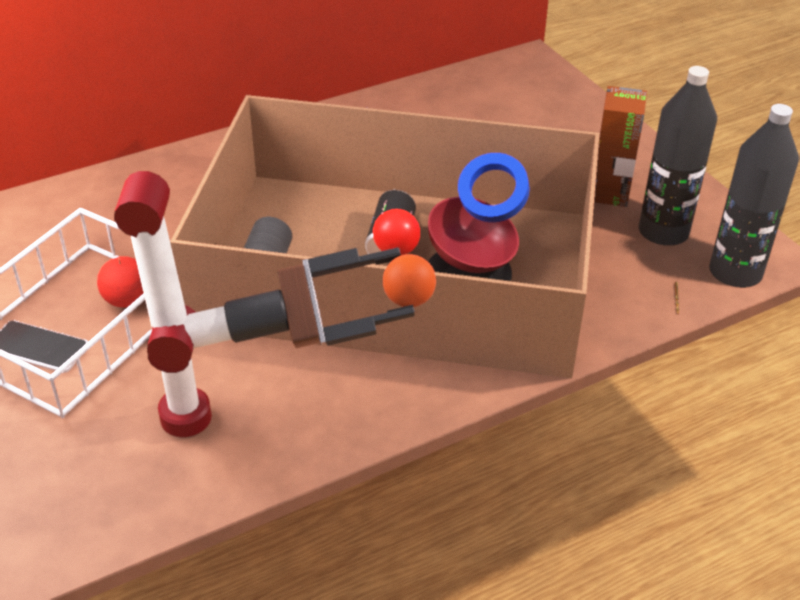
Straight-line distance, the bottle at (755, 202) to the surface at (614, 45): 2.1 metres.
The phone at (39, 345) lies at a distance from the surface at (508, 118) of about 1.0 metres.
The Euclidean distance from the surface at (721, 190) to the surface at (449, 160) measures 0.5 metres.
